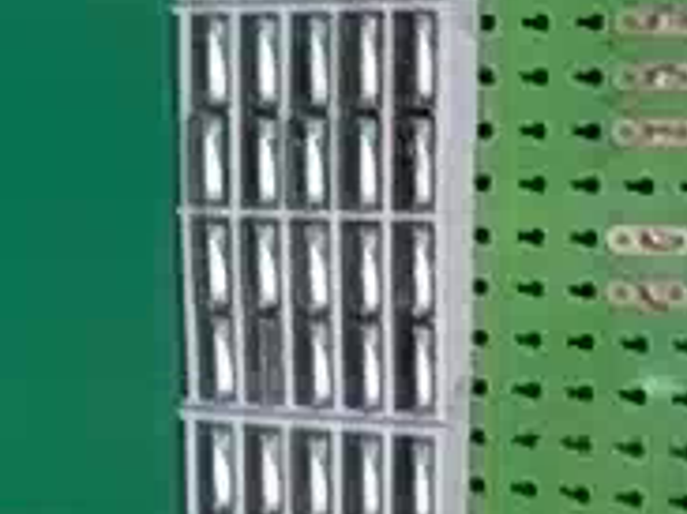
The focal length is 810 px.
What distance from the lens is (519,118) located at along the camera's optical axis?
740mm

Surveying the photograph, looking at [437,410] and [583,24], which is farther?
[583,24]

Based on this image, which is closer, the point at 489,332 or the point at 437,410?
the point at 437,410

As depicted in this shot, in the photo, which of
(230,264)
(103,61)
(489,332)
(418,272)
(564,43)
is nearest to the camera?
(103,61)

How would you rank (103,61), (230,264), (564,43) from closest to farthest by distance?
1. (103,61)
2. (230,264)
3. (564,43)

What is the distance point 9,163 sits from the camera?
0.501m

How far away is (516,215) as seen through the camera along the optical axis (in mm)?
752

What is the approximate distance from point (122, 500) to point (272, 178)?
0.865 feet

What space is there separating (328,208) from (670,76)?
33.2cm

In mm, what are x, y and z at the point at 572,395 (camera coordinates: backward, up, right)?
(-755, -133, 219)

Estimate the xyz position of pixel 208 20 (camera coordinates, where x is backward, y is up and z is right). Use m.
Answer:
(-0.657, 0.187, -0.104)

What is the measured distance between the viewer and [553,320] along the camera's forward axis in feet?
2.466

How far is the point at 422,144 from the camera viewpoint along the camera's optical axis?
61.4cm

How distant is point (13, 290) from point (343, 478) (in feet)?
0.945

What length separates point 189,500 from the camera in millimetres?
707

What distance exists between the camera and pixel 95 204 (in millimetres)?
582

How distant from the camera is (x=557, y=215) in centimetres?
74.0

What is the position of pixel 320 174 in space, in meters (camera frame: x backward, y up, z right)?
(-0.638, 0.064, -0.015)

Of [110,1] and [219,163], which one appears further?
[219,163]

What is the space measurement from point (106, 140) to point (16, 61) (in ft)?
0.320

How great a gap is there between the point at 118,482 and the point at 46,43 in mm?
309

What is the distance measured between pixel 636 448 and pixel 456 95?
1.230 ft

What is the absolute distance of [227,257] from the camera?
67.3cm
